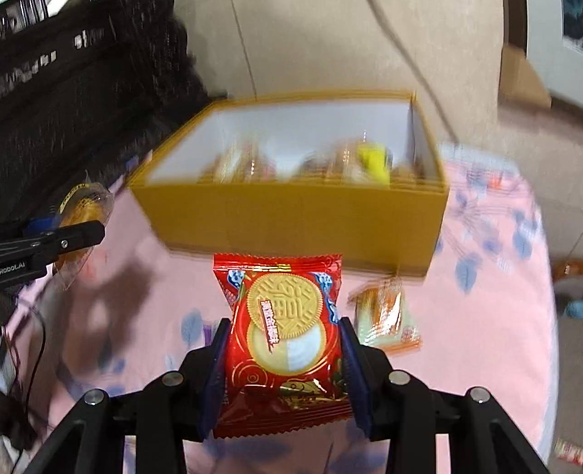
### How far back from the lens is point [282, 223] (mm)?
257 mm

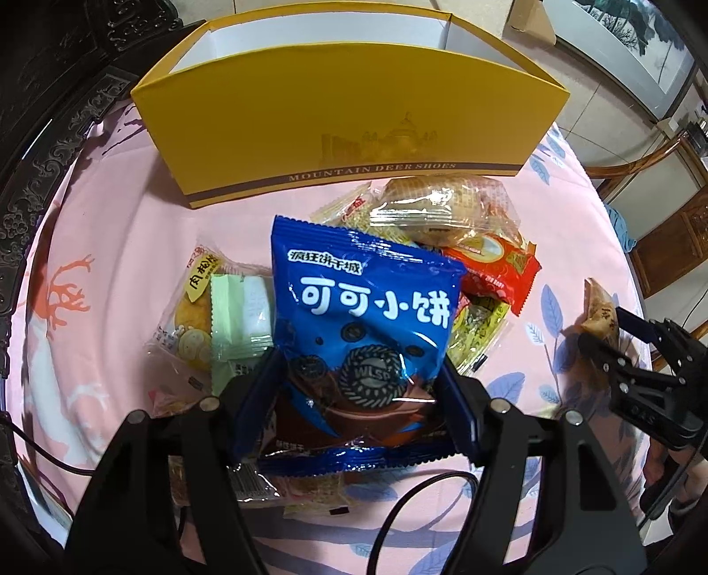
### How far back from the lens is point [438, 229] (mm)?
139 mm

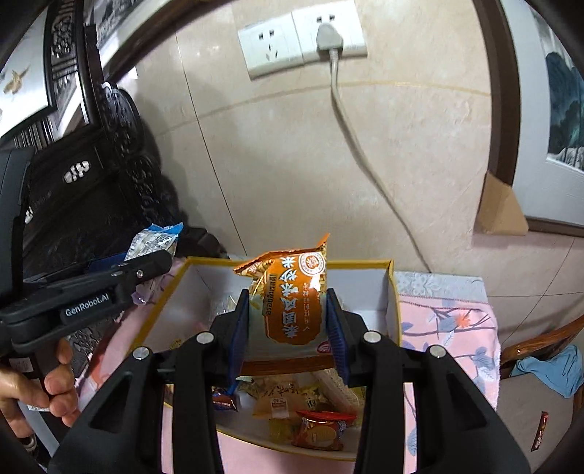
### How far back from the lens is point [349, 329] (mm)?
83 mm

